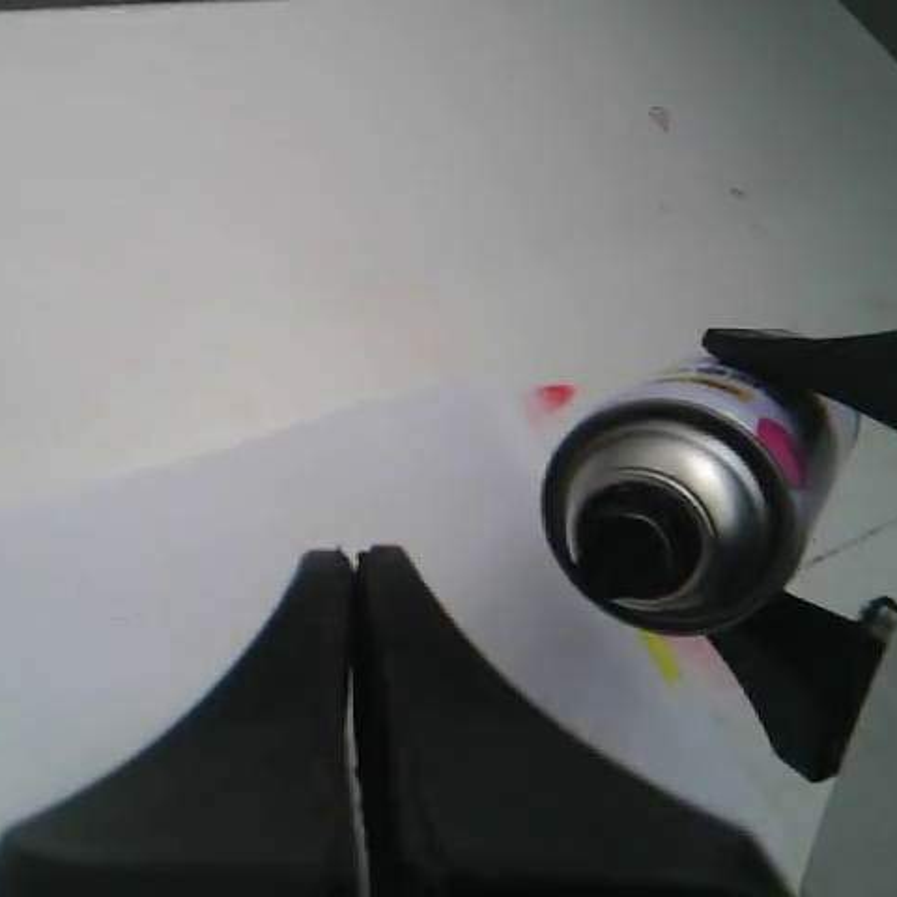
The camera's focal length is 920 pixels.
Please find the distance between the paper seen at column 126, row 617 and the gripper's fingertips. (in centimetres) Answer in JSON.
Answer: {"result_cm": 22.6}
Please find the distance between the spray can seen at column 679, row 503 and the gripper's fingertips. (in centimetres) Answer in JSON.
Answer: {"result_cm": 12.6}
